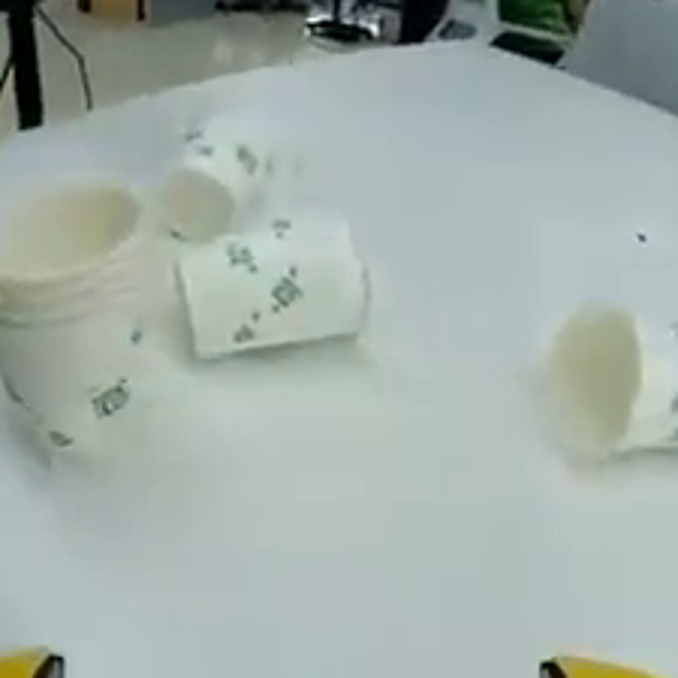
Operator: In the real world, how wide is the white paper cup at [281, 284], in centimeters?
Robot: Somewhere near 5.6 cm.
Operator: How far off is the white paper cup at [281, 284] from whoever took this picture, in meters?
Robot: It's roughly 0.284 m from the lens.
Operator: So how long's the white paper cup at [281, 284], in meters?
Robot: Around 0.085 m long.
